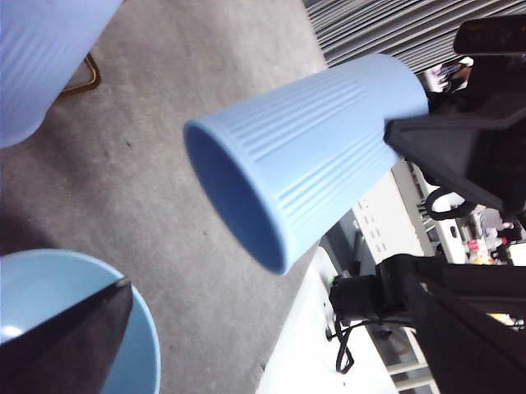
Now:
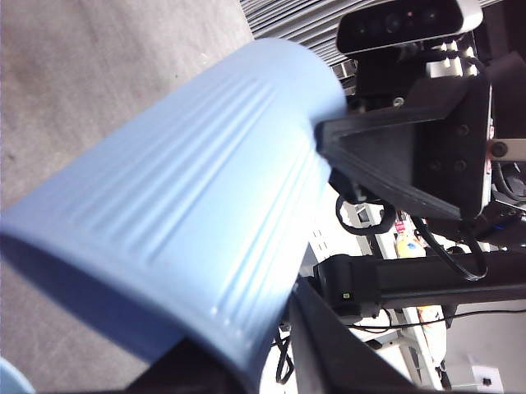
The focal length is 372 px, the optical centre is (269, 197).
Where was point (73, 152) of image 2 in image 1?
[172, 144]
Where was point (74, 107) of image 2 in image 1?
[173, 108]
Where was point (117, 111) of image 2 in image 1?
[205, 113]
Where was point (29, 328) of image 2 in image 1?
[137, 278]
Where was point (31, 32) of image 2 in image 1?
[143, 47]
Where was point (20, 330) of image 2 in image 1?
[130, 278]
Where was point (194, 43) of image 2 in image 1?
[268, 57]
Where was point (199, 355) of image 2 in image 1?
on the gripper
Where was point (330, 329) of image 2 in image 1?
on the gripper
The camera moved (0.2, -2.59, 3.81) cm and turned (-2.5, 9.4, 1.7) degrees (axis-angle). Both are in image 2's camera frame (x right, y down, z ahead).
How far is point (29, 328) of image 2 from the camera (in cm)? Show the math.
Match in image 1: (137, 278)
Lens distortion: small
Without the rotation = (137, 278) rotated by (2.5, -9.4, -1.7) degrees = (67, 272)
Parallax in y = 272 - 328 = -56 px
Pixels from centre = 272 - 197 = 75 px
Depth = (focal length × move down - pixels from centre × move ahead) / parallax = (372 × (-2.59) - 75 × 3.81) / (-56) = (-963.48 - 285.75) / (-56) = -1249.23 / (-56) = 22.3 cm
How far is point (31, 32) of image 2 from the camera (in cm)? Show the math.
Match in image 1: (143, 47)
Lens distortion: small
Without the rotation = (143, 47) rotated by (2.5, -9.4, -1.7) degrees = (62, 21)
Parallax in x = 62 - 31 = 31 px
Pixels from centre = 62 - 269 = -207 px
Depth = (focal length × move right - pixels from centre × move ahead) / parallax = (372 × 0.2 - (-207) × 3.81) / 31 = (74.4 - (-788.67)) / 31 = 863.07 / 31 = 27.8 cm
